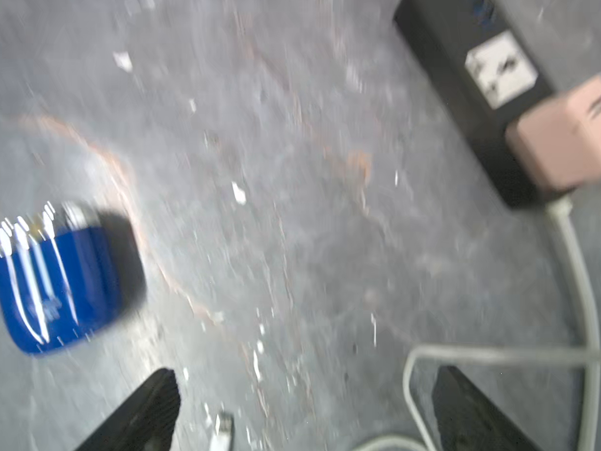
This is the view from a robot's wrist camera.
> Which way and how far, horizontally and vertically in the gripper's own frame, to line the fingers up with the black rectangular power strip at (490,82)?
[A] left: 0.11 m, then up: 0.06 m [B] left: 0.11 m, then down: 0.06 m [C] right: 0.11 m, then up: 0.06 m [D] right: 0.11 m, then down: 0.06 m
C
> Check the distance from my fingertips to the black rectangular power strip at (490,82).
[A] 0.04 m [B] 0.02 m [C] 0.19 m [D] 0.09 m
C
